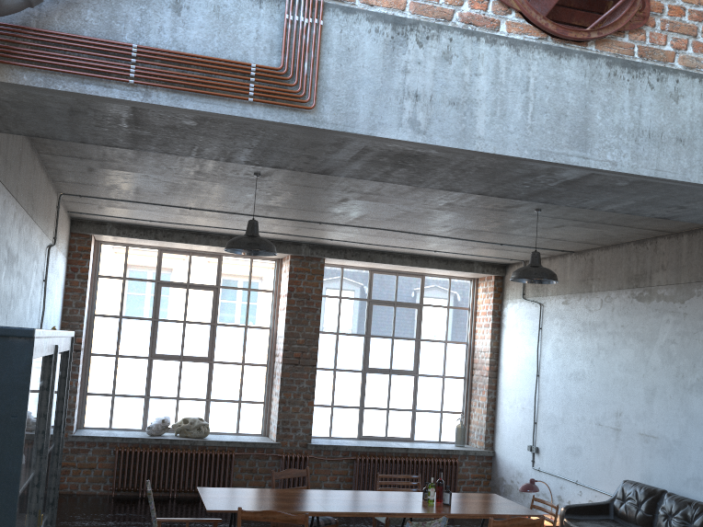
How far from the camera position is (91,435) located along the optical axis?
11.6m

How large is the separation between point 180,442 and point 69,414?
1.61 m

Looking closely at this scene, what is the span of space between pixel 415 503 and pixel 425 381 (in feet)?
20.5

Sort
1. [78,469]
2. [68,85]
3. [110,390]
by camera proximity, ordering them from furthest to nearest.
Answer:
[110,390] → [78,469] → [68,85]

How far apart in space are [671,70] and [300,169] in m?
2.32

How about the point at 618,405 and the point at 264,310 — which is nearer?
the point at 618,405

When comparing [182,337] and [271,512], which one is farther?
[182,337]

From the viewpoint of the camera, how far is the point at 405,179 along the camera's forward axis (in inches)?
209

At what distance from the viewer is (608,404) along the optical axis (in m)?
10.2

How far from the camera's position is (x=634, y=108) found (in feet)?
15.5

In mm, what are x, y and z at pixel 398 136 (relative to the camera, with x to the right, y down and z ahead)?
(251, -670, 4332)

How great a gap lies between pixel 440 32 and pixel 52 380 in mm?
2794

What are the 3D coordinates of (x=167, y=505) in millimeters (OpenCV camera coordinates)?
(-2522, 3328, 11175)

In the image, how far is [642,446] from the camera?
9.41 metres

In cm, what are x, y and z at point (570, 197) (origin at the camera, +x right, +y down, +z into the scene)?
(147, -44, 546)

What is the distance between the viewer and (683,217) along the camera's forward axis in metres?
5.87

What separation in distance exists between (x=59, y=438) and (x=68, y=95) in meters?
2.47

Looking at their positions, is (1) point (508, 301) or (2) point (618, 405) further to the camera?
(1) point (508, 301)

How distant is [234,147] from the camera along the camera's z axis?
15.7 ft

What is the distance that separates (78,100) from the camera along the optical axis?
4.06 metres

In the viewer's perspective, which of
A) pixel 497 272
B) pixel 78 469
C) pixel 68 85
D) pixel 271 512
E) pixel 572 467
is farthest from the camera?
pixel 497 272

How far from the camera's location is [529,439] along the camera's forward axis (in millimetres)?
12082

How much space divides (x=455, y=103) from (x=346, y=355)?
31.0ft
